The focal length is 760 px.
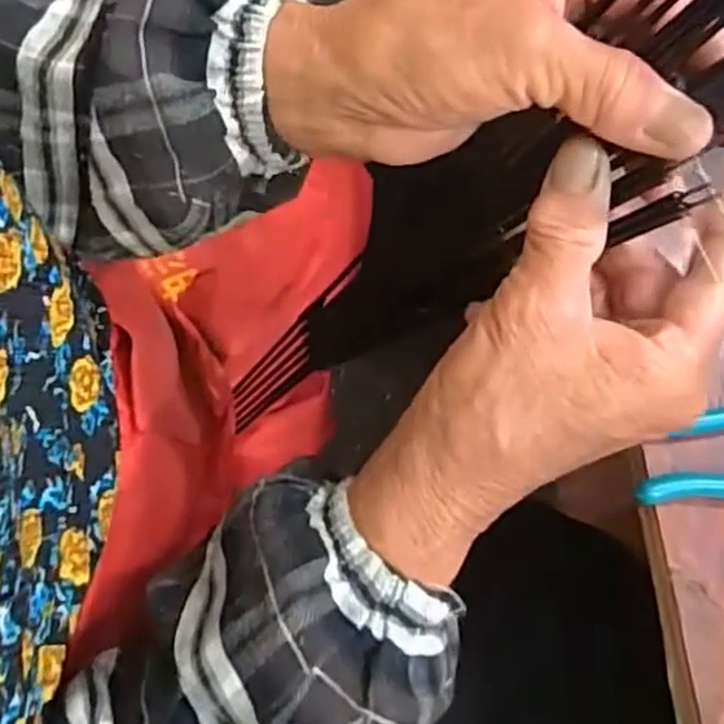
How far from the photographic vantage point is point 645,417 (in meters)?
0.23

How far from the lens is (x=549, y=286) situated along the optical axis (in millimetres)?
228

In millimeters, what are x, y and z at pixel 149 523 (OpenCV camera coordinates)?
(-97, 70, 360)

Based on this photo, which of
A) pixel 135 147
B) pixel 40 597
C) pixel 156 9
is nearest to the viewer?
pixel 156 9

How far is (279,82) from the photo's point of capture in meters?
0.23

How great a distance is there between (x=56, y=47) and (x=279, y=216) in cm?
29.3

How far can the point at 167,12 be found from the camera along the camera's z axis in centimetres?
21.6

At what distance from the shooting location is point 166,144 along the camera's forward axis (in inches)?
9.21

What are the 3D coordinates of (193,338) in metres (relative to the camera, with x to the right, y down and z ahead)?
(-0.100, -0.018, 0.452)

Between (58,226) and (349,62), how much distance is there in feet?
0.51

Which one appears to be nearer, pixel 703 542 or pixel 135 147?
pixel 135 147

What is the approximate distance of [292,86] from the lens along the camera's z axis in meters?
0.23

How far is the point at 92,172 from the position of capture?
253 millimetres

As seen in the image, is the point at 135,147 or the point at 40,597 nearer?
the point at 135,147

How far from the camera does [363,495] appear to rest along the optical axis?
0.838 ft

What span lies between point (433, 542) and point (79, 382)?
0.485 feet

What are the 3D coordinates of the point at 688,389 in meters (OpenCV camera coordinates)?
(0.098, 0.006, 0.231)

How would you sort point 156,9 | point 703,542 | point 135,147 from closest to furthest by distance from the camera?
point 156,9
point 135,147
point 703,542

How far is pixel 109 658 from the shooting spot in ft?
1.02

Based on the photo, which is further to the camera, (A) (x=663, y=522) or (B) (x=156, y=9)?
(A) (x=663, y=522)

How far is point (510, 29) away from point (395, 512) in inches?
5.80

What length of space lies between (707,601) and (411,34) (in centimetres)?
25.0

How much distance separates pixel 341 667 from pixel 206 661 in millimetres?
42
